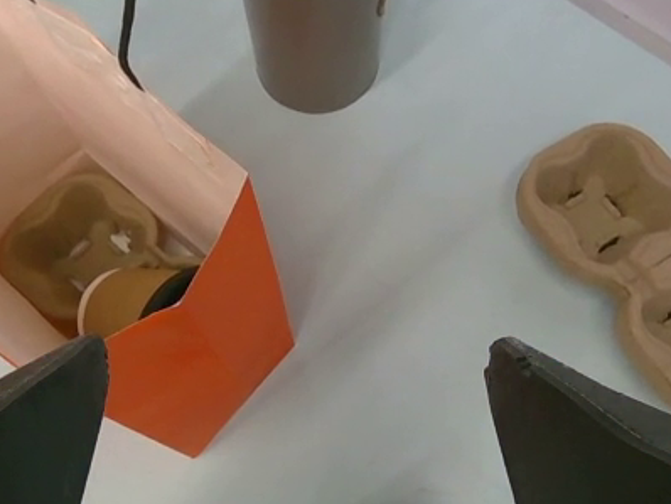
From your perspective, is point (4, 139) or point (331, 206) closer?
point (4, 139)

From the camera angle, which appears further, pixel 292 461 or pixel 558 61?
pixel 558 61

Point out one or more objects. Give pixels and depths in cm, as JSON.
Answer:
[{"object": "takeout coffee", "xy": [128, 299], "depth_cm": 38.0}, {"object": "orange paper bag", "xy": [213, 326], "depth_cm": 27.4}]

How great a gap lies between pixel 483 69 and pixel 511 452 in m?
0.491

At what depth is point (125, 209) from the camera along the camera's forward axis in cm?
48.6

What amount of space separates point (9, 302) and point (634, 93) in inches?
19.83

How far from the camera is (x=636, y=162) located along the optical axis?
0.474 m

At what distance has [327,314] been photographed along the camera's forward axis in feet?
1.621

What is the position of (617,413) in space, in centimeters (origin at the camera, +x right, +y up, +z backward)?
(4.2, -2.4, -9.9)

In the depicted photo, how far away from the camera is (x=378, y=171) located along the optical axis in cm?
53.9

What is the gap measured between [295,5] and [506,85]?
0.211 metres

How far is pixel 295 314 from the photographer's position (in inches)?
19.47

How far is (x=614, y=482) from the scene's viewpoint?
0.090 meters

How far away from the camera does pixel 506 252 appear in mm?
512

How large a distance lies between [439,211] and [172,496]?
290 millimetres

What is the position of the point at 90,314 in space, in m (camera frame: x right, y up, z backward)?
(-0.154, -0.039, -0.404)

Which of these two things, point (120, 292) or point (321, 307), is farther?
point (321, 307)

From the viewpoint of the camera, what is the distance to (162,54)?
1.919 feet
